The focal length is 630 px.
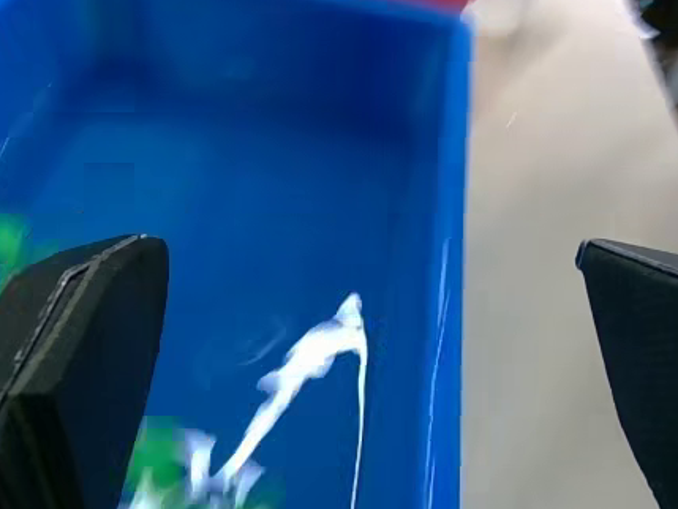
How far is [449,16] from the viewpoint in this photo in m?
0.290

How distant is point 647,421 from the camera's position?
0.082 m

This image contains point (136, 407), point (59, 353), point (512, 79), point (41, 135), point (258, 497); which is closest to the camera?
point (59, 353)

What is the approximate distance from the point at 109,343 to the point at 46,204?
20.6 centimetres

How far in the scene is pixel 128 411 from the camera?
0.078 meters

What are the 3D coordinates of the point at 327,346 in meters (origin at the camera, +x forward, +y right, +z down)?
(0.230, -0.004, 0.034)

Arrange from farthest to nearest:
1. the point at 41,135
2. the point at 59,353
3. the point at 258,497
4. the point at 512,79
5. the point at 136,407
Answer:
the point at 512,79 → the point at 41,135 → the point at 258,497 → the point at 136,407 → the point at 59,353

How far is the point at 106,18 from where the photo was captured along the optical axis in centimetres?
28.9

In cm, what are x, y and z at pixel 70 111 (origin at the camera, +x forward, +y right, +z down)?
(28.8, -12.4, -6.6)

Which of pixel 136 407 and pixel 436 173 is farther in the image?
pixel 436 173

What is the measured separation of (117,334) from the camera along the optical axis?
0.240 ft

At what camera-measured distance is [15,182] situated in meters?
0.252

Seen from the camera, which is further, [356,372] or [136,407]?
[356,372]

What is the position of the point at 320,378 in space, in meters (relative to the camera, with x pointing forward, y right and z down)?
(0.220, -0.007, 0.044)

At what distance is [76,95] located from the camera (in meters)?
0.295

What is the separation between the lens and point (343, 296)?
0.246m

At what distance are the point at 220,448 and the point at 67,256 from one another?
0.135 metres

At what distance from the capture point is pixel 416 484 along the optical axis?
0.150 m

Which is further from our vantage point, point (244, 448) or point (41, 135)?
point (41, 135)

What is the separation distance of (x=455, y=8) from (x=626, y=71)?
21.3cm

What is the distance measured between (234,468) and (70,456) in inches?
5.49

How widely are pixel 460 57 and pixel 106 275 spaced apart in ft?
0.768

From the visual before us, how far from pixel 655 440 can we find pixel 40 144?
0.265 m
